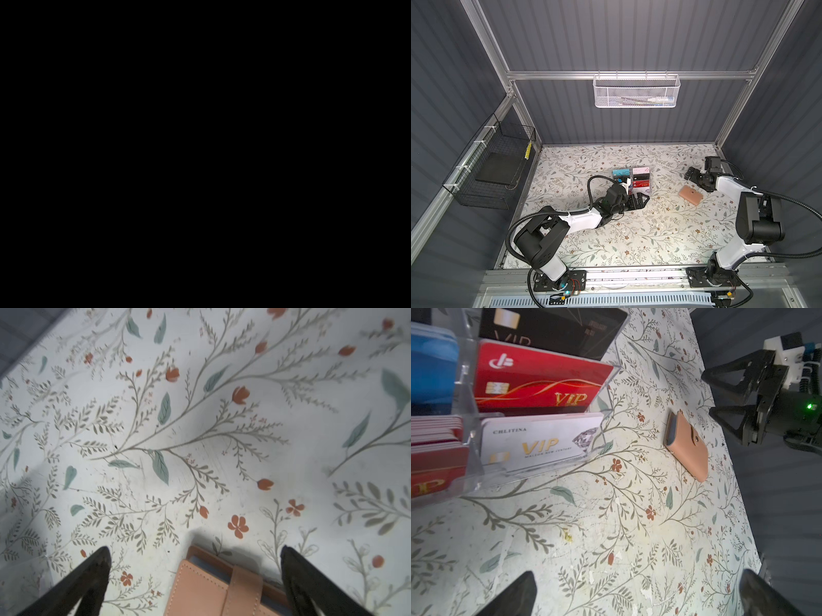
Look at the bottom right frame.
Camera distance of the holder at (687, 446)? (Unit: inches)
13

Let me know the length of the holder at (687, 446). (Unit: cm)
12

